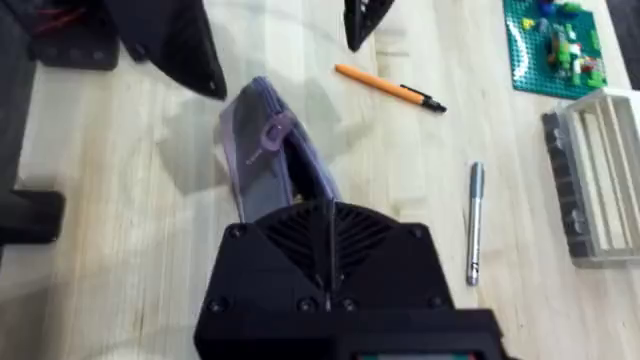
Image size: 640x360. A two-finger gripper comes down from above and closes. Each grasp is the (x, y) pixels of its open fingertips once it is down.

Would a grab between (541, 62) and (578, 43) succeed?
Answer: Yes

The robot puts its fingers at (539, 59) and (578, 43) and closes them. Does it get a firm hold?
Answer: Yes

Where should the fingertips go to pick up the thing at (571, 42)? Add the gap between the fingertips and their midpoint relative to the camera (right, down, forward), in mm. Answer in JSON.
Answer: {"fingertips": [[552, 72], [591, 54]], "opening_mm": 89, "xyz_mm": [359, -162, 529]}

